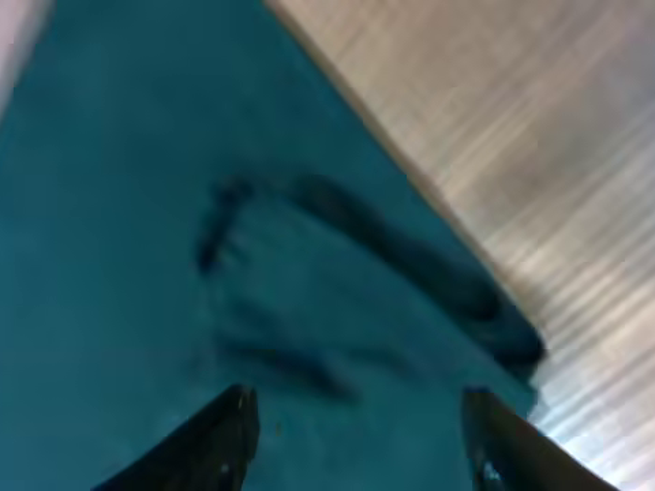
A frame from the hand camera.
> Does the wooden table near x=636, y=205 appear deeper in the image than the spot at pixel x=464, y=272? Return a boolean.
false
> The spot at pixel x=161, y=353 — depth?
20.7cm
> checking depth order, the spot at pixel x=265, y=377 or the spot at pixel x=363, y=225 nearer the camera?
the spot at pixel x=363, y=225
